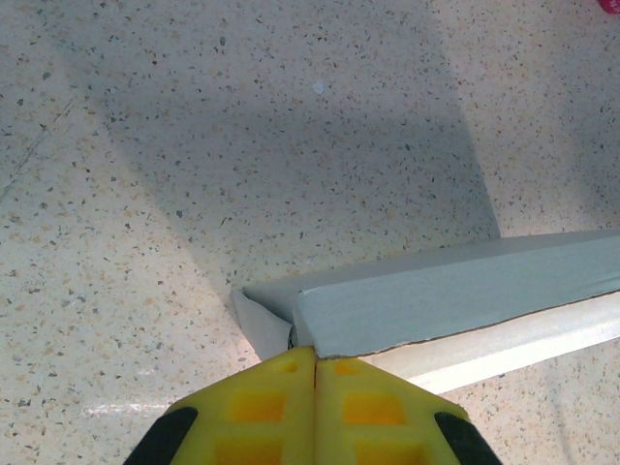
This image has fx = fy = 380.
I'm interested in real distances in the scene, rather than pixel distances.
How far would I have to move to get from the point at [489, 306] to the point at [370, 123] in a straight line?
Looks like 6.4 in.

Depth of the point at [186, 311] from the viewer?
Approximately 8.4 in.

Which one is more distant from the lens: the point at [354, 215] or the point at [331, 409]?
I'd go with the point at [354, 215].

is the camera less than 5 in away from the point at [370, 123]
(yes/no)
No

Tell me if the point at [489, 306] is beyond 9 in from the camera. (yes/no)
No

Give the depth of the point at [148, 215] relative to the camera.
It's 8.2 in away.

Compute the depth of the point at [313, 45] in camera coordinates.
Estimated at 9.4 in.

